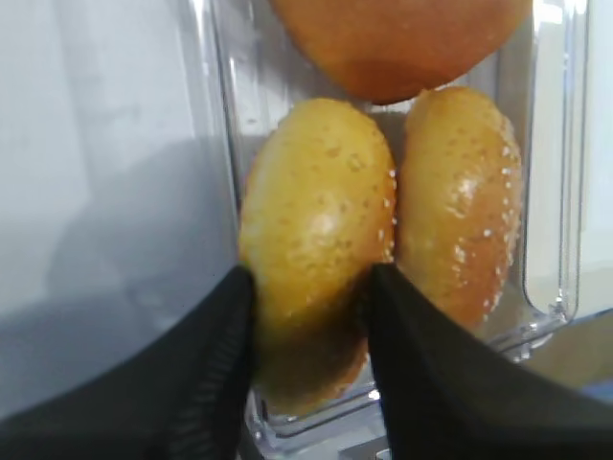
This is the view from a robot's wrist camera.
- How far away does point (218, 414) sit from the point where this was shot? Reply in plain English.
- Point (218, 414) sits 3.1 inches from the camera.
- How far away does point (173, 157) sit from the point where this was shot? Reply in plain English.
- Point (173, 157) sits 6.4 inches from the camera.
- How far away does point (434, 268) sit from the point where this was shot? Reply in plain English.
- Point (434, 268) sits 5.3 inches from the camera.
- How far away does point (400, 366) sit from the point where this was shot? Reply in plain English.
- Point (400, 366) sits 3.5 inches from the camera.
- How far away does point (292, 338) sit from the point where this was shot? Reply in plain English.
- Point (292, 338) sits 4.4 inches from the camera.
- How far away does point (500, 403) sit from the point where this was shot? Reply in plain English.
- Point (500, 403) sits 2.3 inches from the camera.
